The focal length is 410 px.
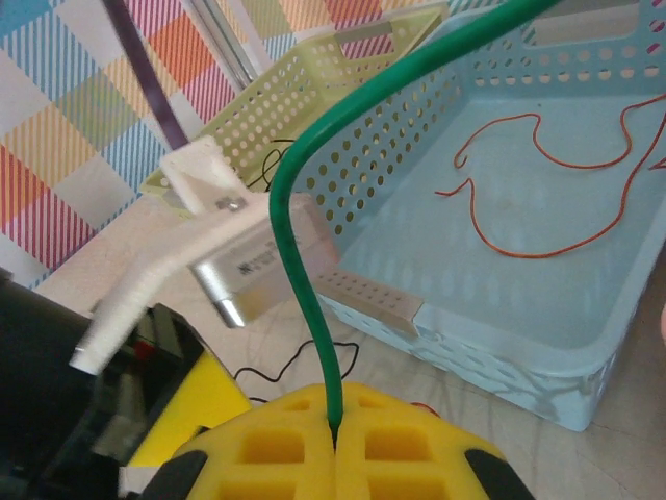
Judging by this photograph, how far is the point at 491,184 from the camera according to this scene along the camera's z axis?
0.312 m

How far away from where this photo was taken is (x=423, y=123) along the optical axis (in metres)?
0.367

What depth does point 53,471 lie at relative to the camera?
0.322 ft

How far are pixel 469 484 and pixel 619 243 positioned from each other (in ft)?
0.774

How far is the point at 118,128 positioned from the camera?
64.6 centimetres

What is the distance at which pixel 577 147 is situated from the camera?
0.301 meters

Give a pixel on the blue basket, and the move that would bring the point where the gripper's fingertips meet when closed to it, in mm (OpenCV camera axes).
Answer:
(500, 345), offset (58, -3, 48)

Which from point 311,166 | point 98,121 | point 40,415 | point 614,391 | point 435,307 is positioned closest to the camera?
point 40,415

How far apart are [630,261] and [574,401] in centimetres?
11.2

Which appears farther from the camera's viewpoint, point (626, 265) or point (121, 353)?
point (626, 265)

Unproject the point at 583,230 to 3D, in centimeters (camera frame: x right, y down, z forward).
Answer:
(15.8, -1.3, 25.1)

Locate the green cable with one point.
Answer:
(279, 207)

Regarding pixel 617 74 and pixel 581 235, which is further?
pixel 617 74

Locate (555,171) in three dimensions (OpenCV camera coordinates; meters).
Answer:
(0.165, -0.058, 0.294)

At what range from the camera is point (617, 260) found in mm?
228

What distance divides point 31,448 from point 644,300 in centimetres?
26.2

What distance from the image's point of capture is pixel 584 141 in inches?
11.87

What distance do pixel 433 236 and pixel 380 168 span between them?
0.078 m

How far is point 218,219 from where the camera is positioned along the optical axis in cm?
12.0
